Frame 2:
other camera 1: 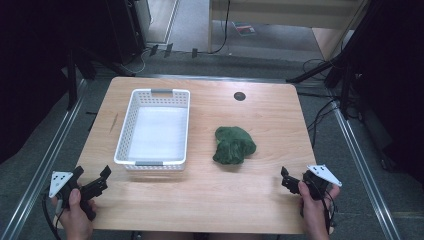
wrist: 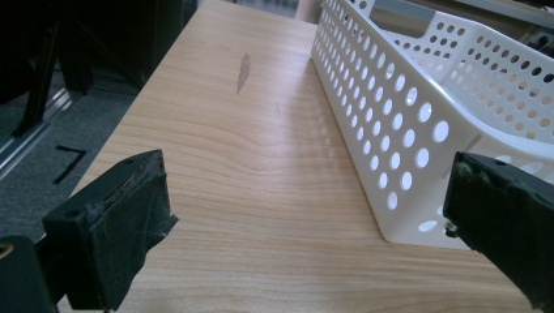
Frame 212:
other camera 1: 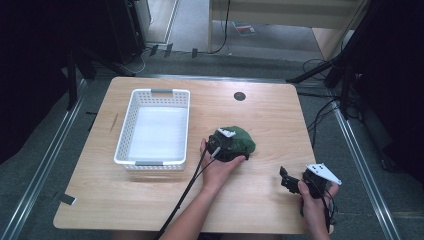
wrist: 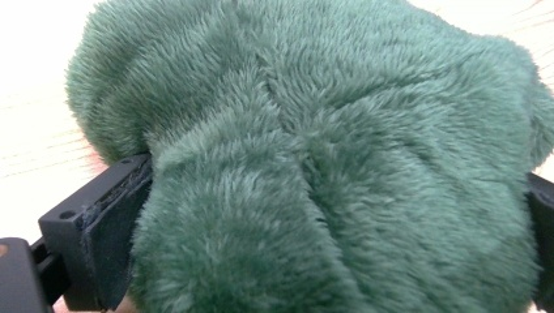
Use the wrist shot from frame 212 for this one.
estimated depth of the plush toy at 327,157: 5.4cm
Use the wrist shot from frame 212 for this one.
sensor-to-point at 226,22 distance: 6.9cm
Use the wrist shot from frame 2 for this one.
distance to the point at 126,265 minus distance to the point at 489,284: -8.7cm
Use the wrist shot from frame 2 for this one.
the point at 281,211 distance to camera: 15.8cm
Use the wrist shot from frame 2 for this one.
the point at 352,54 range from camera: 22.1cm
